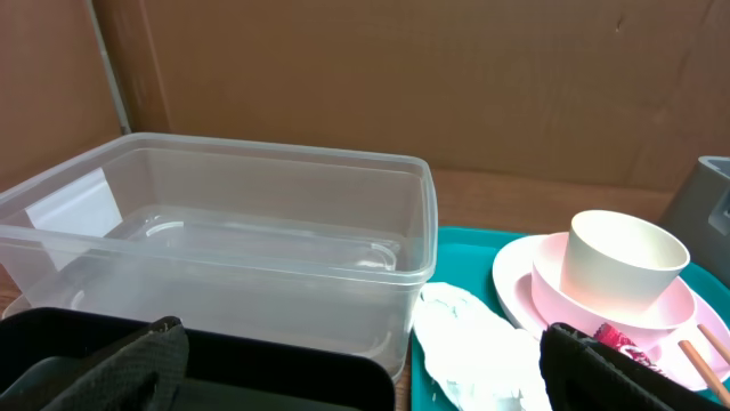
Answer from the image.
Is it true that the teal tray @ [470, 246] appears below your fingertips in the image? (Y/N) N.
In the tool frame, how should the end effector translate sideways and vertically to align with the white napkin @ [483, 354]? Aligning the claw with the white napkin @ [483, 354] in the gripper's frame takes 0.084 m to the right and 0.139 m down.
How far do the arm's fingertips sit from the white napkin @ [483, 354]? Right now, the white napkin @ [483, 354] is 0.202 m from the gripper tips.
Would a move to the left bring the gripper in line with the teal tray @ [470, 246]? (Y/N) N
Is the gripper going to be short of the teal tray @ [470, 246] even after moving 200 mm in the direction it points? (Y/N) Y
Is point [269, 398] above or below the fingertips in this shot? In the shot, point [269, 398] is below the fingertips.
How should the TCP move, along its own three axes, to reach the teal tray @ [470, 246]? The TCP reaches the teal tray @ [470, 246] after a tool-frame translation of 0.118 m to the right, 0.153 m down and 0.287 m forward.
